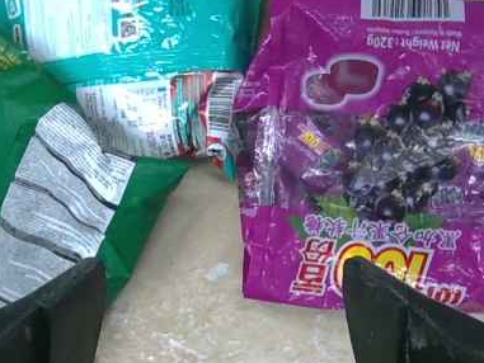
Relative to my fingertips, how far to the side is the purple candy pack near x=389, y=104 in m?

0.079 m right

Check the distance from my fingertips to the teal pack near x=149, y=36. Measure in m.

0.167 m

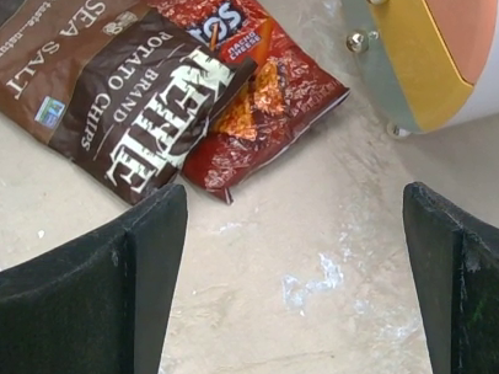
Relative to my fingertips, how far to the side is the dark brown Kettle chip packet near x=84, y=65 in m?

0.189 m left

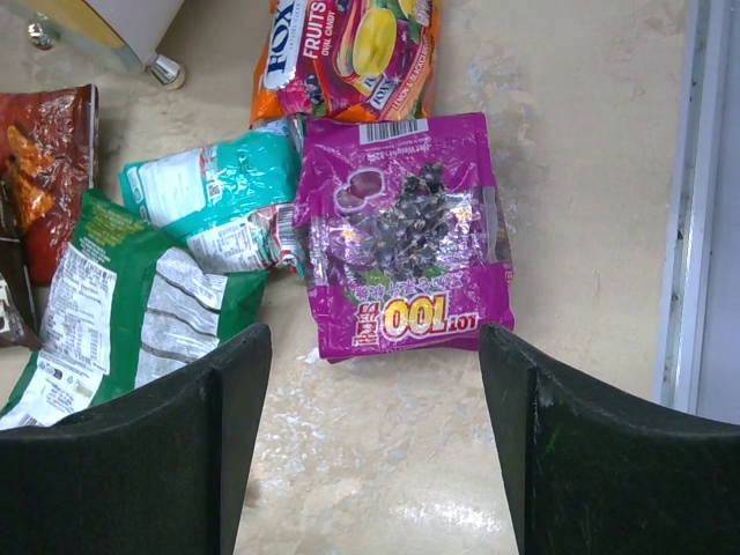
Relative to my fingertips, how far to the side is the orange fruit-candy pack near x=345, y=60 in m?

0.023 m left

